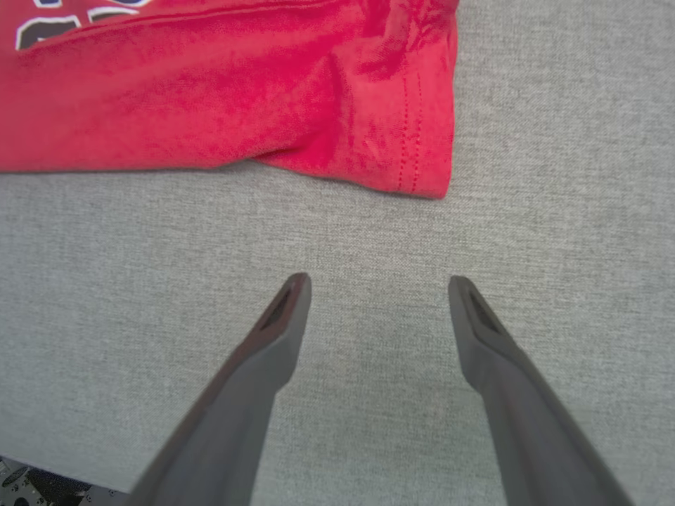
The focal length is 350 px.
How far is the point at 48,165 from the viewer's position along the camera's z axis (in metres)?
0.17

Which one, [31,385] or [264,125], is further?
[31,385]

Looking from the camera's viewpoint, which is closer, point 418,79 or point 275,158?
point 418,79

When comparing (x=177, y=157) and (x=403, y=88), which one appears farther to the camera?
(x=177, y=157)

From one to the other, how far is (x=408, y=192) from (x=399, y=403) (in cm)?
8.6

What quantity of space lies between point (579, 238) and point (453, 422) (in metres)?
0.09

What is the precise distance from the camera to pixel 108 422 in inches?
6.84

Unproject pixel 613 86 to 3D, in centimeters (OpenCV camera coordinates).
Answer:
(11.0, -6.7, 12.6)

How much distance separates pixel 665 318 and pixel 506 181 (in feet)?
0.26

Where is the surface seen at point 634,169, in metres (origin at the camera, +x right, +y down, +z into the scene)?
(0.115, -0.033, 0.123)

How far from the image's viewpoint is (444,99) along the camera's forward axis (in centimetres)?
12.2

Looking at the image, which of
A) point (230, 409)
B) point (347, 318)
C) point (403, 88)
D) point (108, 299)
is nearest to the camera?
point (230, 409)

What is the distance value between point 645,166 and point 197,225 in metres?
0.19

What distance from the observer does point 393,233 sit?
0.462 ft

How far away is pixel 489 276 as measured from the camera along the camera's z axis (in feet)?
0.44

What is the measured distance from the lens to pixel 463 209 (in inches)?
5.33

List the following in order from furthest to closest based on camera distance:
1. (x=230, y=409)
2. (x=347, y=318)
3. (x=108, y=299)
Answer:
1. (x=108, y=299)
2. (x=347, y=318)
3. (x=230, y=409)

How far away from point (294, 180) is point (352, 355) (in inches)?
3.07

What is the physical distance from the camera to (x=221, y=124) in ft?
0.47

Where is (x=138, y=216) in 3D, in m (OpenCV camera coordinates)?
(-0.091, -0.017, 0.164)

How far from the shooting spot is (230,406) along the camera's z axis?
0.07m

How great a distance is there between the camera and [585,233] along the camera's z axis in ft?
0.41

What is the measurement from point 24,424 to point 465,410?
0.23m
